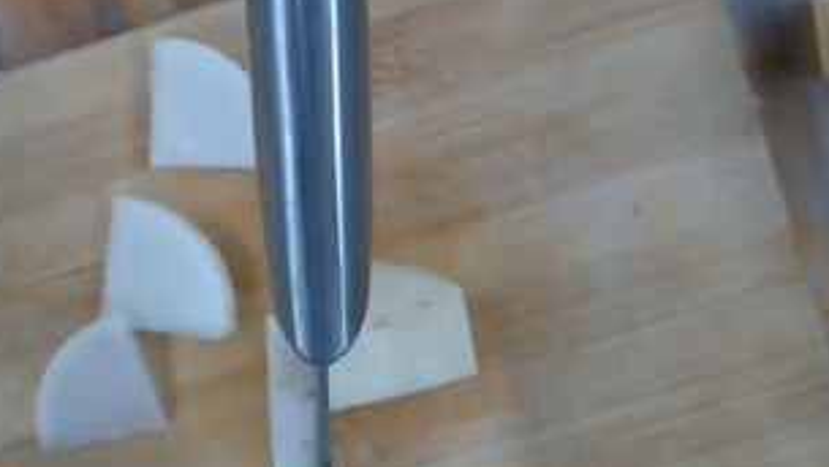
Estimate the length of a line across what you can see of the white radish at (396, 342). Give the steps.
Physical span ≈ 3.7 cm
Edges: (380, 261), (407, 394)
Span in the image = √((407 − 380)² + (394 − 261)²) = 136 px
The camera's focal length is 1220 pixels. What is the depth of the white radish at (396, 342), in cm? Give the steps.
Depth = focal length × physical span ÷ span in the image = 1220 × 3.7 ÷ 136 = 33.2 cm
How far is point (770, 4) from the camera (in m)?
0.345
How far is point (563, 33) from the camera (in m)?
0.331
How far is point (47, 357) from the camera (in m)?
0.344
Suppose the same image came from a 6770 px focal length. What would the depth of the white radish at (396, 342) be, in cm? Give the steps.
Depth = focal length × physical span ÷ span in the image = 6770 × 3.7 ÷ 136 = 184.2 cm
